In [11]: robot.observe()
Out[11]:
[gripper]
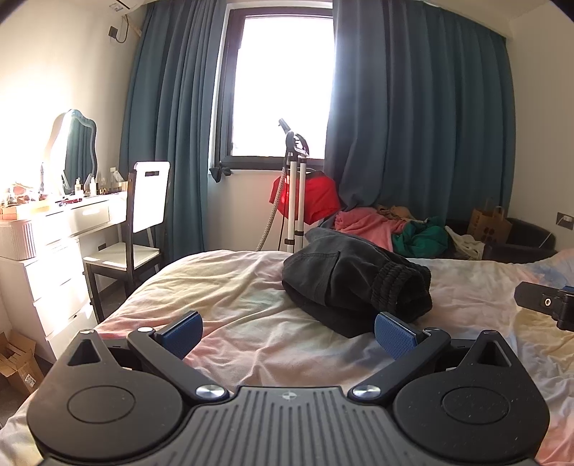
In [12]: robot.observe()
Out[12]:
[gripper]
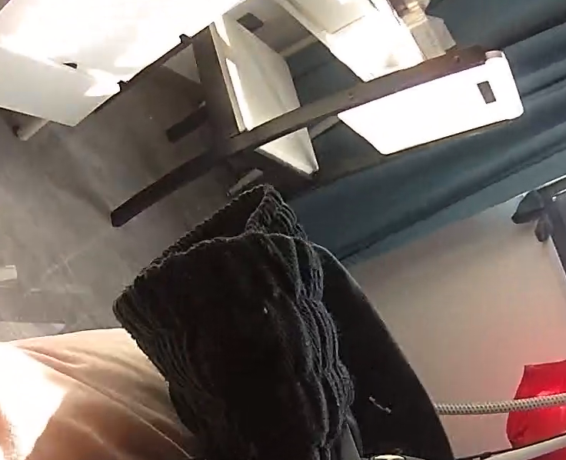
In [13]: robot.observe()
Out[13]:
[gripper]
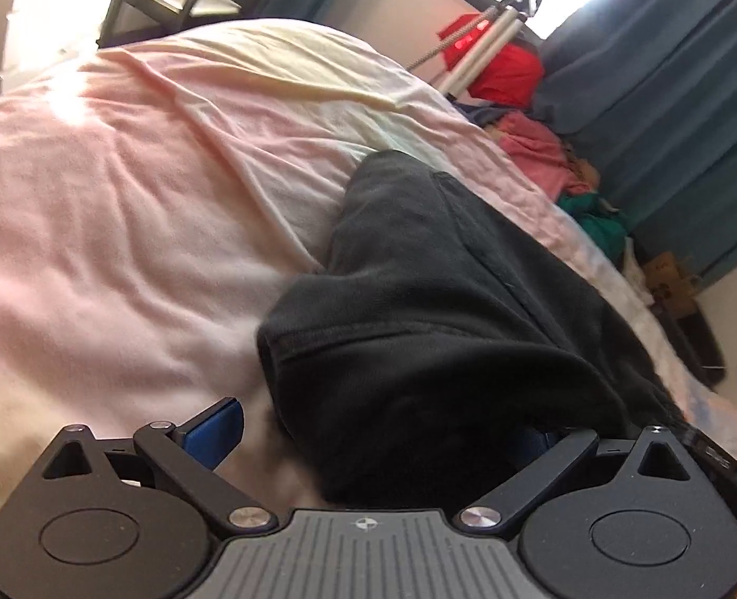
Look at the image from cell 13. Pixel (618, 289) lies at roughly 73cm from the camera.
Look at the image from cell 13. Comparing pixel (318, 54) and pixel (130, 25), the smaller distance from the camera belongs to pixel (318, 54).
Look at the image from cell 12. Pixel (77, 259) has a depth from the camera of 126cm.
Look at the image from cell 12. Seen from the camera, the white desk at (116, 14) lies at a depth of 94cm.
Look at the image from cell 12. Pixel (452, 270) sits 175cm from the camera.
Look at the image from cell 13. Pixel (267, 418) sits 18cm from the camera.
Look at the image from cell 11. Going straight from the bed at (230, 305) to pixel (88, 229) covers 107cm.
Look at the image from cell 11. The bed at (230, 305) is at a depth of 51cm.
